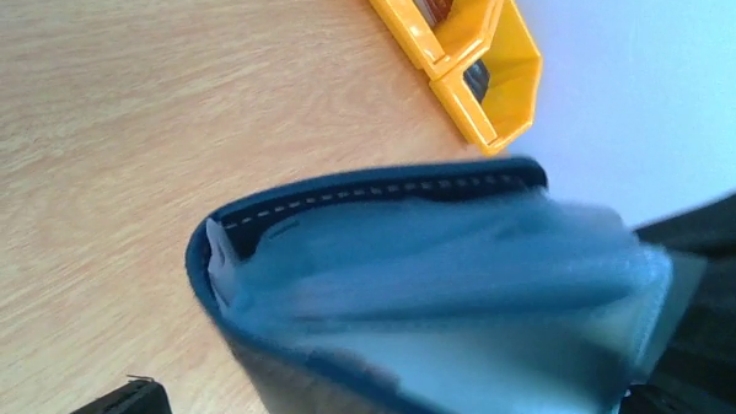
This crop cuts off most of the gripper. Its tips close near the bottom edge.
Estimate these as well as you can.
To touch the holder at [418, 317], the robot must shift its gripper 0.4cm to the right, 3.1cm up and 1.3cm back.
